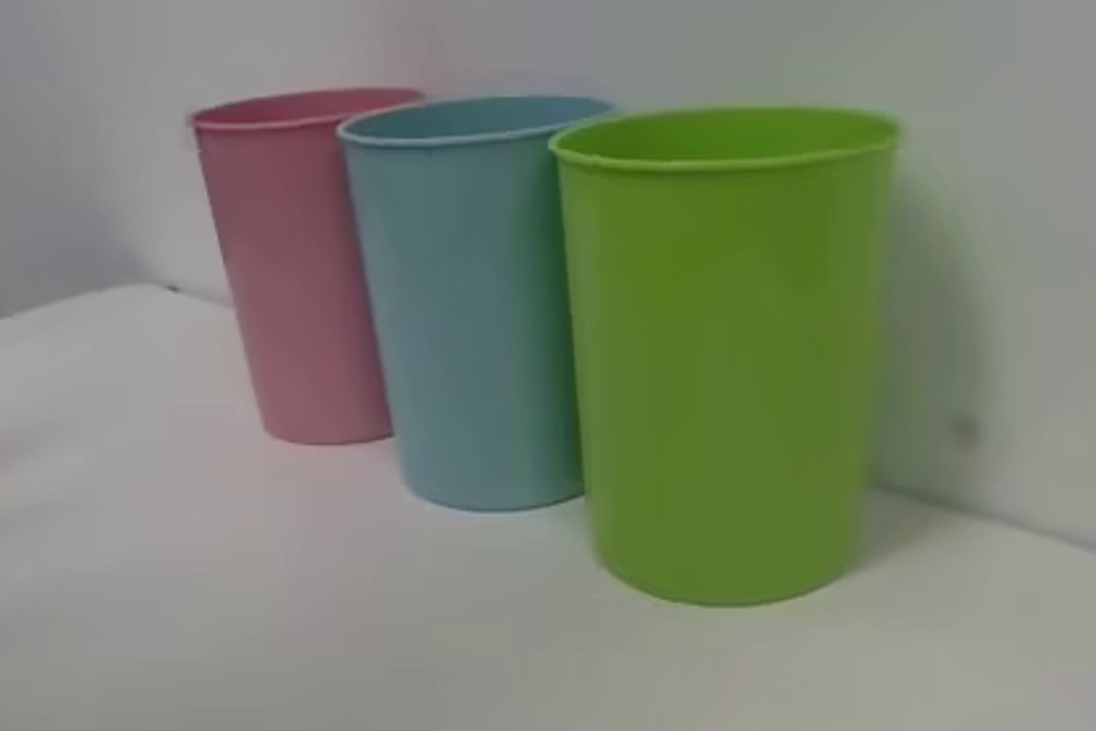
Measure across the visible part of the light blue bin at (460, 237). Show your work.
Actual span ≈ 26.4 cm
Edge pixels: (473, 101), (494, 509)
Span in pixels = √((494 - 473)² + (509 - 101)²) = 409 px
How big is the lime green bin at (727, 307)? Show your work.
Actual span ≈ 26.1 cm
Edge pixels: (724, 108), (724, 601)
Span in pixels = 601 - 108 = 493 px
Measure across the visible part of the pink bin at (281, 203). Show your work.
Actual span ≈ 26.5 cm
Edge pixels: (305, 91), (328, 442)
Span in pixels = √((328 - 305)² + (442 - 91)²) = 352 px
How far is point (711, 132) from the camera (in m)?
0.551
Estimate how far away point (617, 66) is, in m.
0.626
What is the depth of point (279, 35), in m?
0.829
